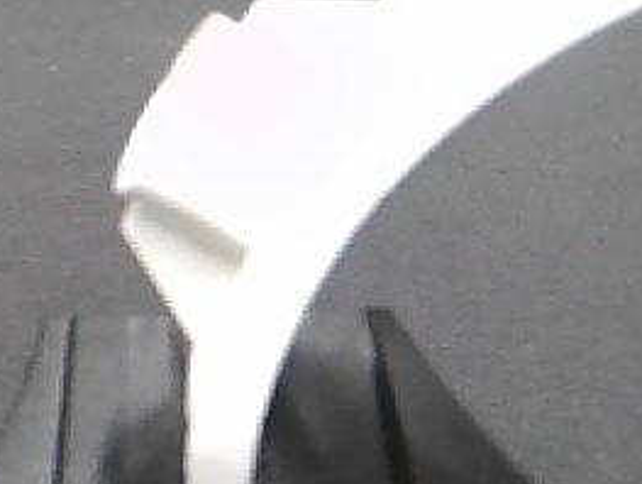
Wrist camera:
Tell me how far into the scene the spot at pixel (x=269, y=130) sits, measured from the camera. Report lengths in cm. 10 centimeters
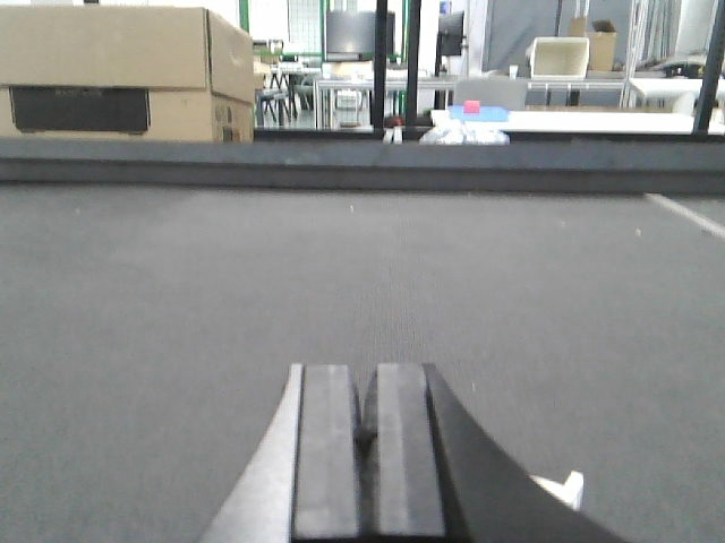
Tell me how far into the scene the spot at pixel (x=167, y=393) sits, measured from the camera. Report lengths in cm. 40 centimeters
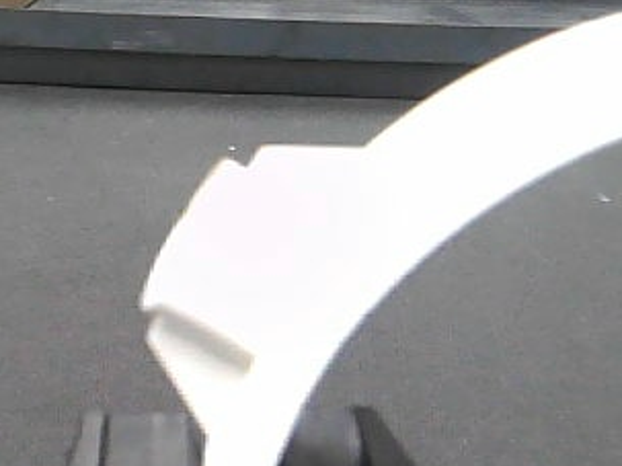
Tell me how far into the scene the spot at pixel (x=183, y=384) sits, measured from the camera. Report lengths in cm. 10 centimeters
